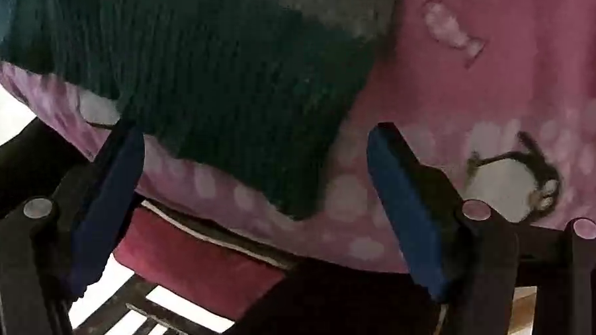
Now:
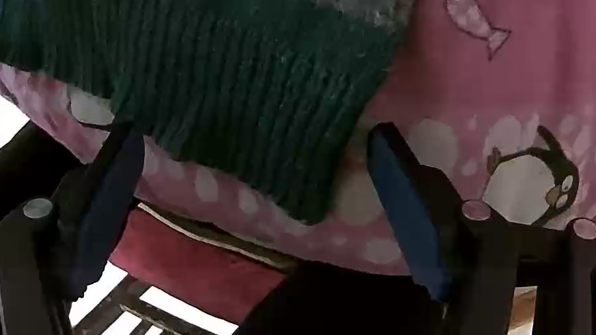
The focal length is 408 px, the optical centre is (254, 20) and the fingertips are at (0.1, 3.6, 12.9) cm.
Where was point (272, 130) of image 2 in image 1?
[263, 132]
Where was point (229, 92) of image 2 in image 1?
[223, 96]
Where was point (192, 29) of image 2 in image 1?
[189, 38]
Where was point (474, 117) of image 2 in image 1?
[453, 122]
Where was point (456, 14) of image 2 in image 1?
[434, 25]
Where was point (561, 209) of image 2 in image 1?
[545, 211]
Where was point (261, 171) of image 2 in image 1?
[253, 170]
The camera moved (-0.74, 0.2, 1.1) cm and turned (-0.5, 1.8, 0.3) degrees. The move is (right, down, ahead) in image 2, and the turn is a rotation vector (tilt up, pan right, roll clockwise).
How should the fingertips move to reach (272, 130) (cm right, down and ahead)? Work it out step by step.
In image 1: (263, 132)
Lens distortion: small
Without the rotation = (263, 132) rotated by (0.5, -1.8, -0.3) degrees = (251, 128)
Disparity in x = 251 - 272 = -21 px
Pixels from centre = 251 - 254 = -3 px
Depth = (focal length * move right - pixels from centre * move ahead) / disparity = (408 * (-0.74) - (-3) * 1.1) / (-21) = (-301.92 - (-3.3)) / (-21) = -298.62 / (-21) = 14.2 cm
Right of the camera ≈ 0.7 cm
Down from the camera ≈ 4.0 cm
From the fingertips = (right, down, depth) - fingertips = (0.7, 4.0, 14.2) - (0.1, 3.6, 12.9) = (0.6, 0.4, 1.3) cm
Between the fingers? maybe
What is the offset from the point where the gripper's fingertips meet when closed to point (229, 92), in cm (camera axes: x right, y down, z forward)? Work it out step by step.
In image 1: (223, 96)
Lens distortion: small
Without the rotation = (223, 96) rotated by (0.5, -1.8, -0.3) degrees = (211, 93)
Disparity in x = 211 - 229 = -18 px
Pixels from centre = 211 - 254 = -43 px
Depth = (focal length * move right - pixels from centre * move ahead) / disparity = (408 * (-0.74) - (-43) * 1.1) / (-18) = (-301.92 - (-47.3)) / (-18) = -254.62 / (-18) = 14.1 cm
Right of the camera = (x - centre x) * depth / focal length = (229 - 254) * 14.1 / 408 = -0.9 cm
Down from the camera = (y - centre y) * depth / focal length = (92 - 20) * 14.1 / 408 = 2.5 cm
From the fingertips = (right, down, depth) - fingertips = (-0.9, 2.5, 14.1) - (0.1, 3.6, 12.9) = (-1.0, -1.1, 1.2) cm
Between the fingers? no
